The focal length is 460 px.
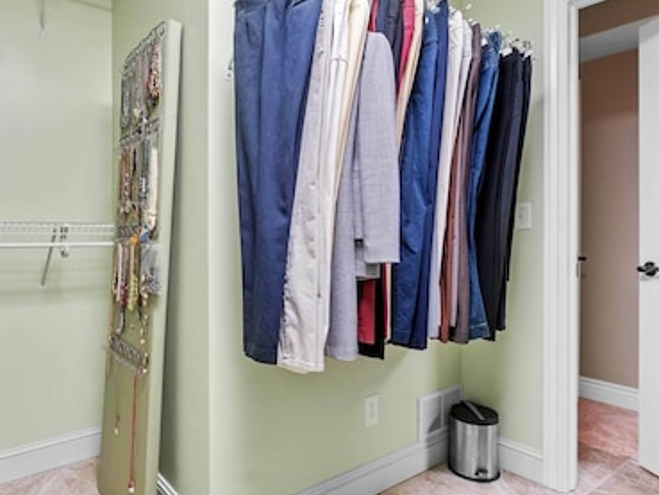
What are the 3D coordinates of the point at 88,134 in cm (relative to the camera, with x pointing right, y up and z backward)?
(-116, 54, -208)

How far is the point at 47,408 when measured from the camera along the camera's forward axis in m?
1.99

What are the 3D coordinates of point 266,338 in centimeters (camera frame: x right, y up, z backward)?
(-17, -24, -119)

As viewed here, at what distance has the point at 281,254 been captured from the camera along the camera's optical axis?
1.19 metres

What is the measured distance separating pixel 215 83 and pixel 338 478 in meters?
1.54

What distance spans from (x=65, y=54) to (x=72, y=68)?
7cm

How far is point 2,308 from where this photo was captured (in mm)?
1867

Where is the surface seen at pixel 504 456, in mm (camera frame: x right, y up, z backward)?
(789, -969, -2228)

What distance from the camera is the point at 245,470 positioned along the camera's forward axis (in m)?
1.54

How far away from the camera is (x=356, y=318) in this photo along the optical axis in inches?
47.7

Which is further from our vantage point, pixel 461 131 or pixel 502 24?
pixel 502 24

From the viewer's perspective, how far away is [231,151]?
4.89ft

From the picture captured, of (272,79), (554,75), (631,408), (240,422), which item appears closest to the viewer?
(272,79)

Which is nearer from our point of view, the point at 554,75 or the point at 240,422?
the point at 240,422

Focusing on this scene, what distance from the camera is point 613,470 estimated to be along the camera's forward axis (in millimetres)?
2279

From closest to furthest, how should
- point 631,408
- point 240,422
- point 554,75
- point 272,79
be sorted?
point 272,79 → point 240,422 → point 554,75 → point 631,408

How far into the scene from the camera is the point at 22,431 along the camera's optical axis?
1921 mm

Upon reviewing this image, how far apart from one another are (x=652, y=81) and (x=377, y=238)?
5.93 feet

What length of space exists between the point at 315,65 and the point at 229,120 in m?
0.42

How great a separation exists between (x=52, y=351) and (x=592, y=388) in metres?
3.41

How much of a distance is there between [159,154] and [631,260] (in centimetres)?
309

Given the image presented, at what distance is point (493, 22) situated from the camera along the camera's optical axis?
2277 mm

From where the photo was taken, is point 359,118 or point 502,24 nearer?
point 359,118
